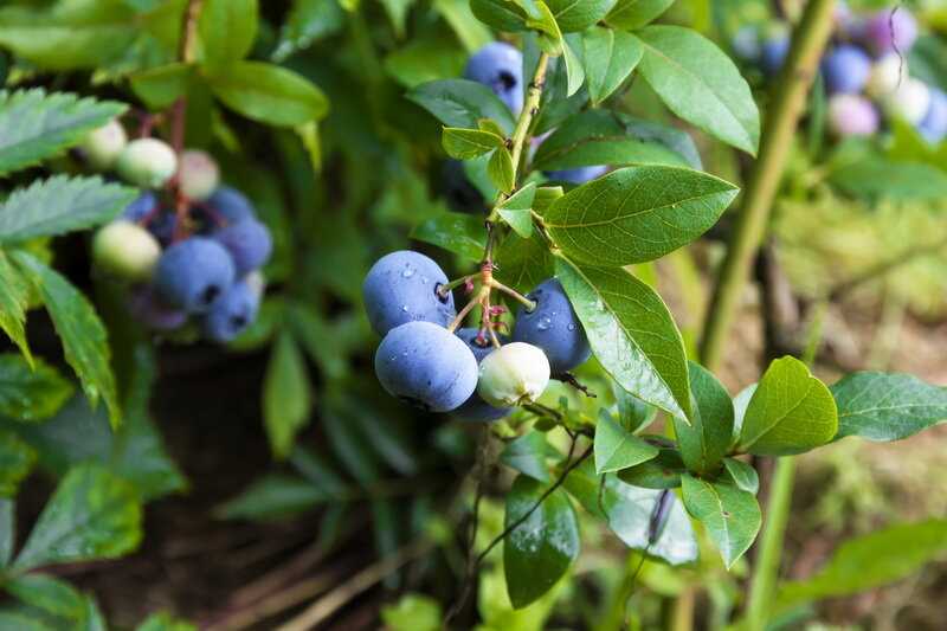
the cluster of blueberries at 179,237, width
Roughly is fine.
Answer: 3 cm
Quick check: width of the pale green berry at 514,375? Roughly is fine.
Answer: 1 cm
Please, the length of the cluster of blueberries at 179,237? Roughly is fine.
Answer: 6 cm
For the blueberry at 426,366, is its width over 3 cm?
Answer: no
